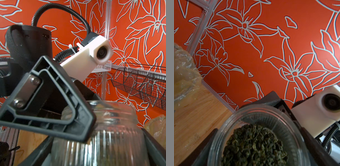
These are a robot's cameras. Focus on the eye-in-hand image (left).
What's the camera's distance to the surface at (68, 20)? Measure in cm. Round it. roughly 71 cm
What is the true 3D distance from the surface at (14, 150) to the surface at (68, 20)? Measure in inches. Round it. roughly 32 in
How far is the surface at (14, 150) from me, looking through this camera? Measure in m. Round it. roughly 0.57 m
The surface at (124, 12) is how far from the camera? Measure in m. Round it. roughly 0.65 m
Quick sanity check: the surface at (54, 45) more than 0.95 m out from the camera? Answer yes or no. no
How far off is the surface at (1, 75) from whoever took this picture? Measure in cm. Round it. roughly 18 cm
